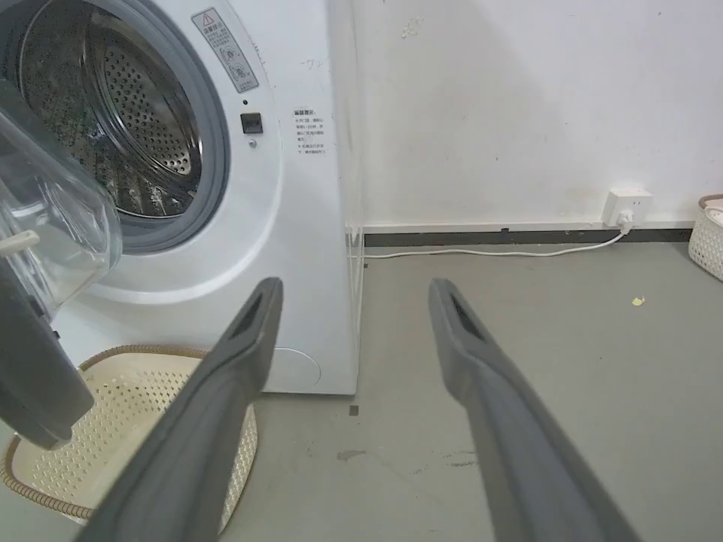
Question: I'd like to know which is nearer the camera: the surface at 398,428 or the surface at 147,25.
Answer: surface at 147,25

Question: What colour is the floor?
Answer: The floor is grey.

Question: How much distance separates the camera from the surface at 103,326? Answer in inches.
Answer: 22.7

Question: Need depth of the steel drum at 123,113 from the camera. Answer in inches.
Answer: 16.5

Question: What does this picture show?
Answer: It shows a robot gripper in front of an open washing machine, with a basket on the floor beneath the machine's door.

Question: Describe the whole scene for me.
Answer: A white front-loading washing machine stands open on the left, with a cream perforated basket on the grey floor in front of it. Behind it is a white wall with a plug in an outlet and a white cable running along the floor, and part of another basket shows at the right edge. Two grey gripper fingers reach in from the bottom.

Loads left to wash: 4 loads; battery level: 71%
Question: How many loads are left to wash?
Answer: 4 loads

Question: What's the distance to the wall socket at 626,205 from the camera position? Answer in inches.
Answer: 38.1

